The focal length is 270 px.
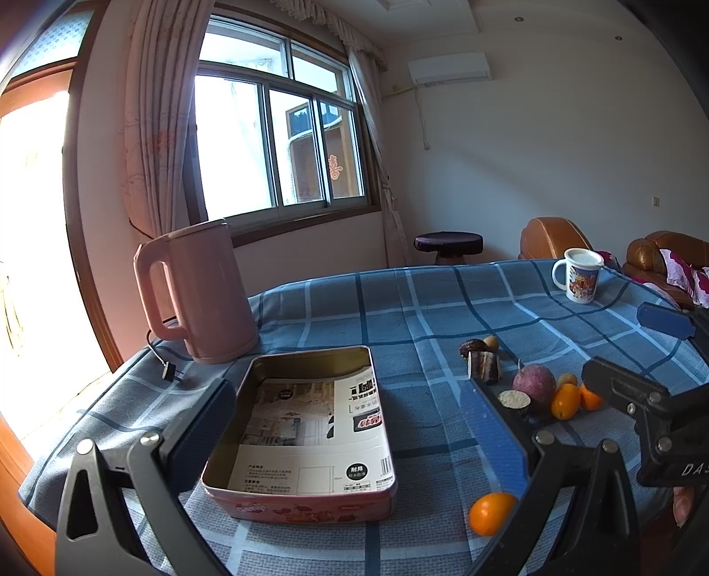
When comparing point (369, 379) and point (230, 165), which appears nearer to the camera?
point (369, 379)

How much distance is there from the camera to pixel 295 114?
5.112 feet

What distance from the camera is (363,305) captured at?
1.719ft

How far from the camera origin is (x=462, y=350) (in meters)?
0.328

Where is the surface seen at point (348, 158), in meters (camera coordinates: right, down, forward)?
(0.021, -1.305, 2.198)

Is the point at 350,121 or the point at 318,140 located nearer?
the point at 318,140

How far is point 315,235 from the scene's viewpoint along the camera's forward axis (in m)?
1.723

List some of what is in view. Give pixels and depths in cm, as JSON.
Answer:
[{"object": "tin", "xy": [306, 501], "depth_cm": 14.7}, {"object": "table", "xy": [399, 301], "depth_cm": 51.5}]

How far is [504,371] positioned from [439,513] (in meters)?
0.212

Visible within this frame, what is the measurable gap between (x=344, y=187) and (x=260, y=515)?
2.334 meters

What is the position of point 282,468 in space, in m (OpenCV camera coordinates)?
(-0.061, 0.157, 0.217)

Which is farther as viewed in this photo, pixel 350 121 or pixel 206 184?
pixel 350 121

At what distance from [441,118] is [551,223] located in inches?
63.14

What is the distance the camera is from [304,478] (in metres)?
0.206

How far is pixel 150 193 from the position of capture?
29.29 inches

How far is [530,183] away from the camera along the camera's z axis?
1.900m

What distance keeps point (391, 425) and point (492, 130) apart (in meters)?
2.712

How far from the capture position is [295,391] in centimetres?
32.5
